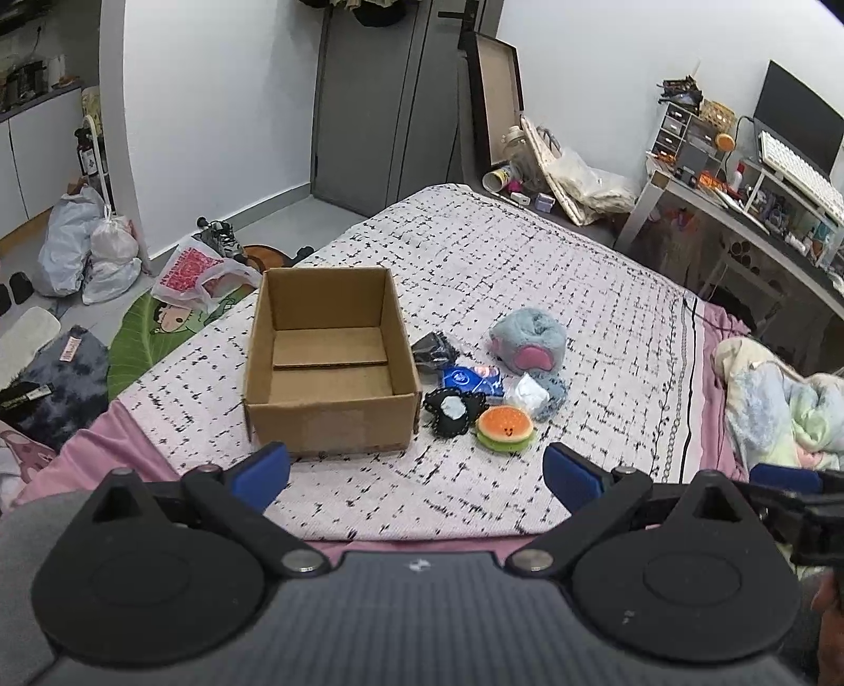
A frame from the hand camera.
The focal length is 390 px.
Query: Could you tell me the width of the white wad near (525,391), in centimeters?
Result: 4.0 centimeters
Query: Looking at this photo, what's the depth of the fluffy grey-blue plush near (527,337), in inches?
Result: 18.1 inches
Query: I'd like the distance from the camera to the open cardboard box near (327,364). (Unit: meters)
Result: 0.457 meters
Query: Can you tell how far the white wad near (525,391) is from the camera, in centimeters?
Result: 42.1 centimeters
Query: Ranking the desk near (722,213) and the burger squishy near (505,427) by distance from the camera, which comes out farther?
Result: The desk
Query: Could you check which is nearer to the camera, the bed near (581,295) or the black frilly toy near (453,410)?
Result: The black frilly toy
